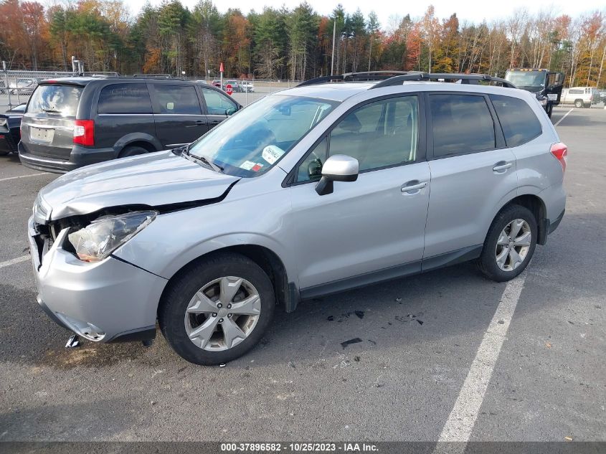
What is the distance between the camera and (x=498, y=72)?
260ft

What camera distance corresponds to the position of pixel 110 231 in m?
2.65

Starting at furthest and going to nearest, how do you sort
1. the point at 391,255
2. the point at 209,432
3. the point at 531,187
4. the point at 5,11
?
the point at 5,11
the point at 531,187
the point at 391,255
the point at 209,432

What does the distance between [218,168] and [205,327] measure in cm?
113

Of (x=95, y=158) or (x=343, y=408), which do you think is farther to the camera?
(x=95, y=158)

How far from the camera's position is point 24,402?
266 cm

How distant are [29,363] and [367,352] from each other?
7.34ft

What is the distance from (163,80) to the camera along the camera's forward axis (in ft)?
25.4

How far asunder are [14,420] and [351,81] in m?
3.70

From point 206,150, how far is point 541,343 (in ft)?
9.79

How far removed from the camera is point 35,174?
8.89 meters

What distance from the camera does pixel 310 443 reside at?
2422 millimetres

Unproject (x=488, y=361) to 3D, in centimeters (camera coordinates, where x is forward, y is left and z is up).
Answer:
(318, -126, -92)

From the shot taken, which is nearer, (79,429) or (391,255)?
(79,429)

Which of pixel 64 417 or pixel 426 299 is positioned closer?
pixel 64 417

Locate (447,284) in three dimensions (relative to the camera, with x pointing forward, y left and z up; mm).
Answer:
(4441, -1376, -548)

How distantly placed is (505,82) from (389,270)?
2450mm

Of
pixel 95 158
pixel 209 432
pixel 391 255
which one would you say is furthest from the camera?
pixel 95 158

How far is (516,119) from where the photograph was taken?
4359 millimetres

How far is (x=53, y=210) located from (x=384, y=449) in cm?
239

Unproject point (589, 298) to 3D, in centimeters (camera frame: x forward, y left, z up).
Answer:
(421, -260, -64)

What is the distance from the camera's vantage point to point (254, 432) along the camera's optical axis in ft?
8.18

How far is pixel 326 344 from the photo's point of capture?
334cm
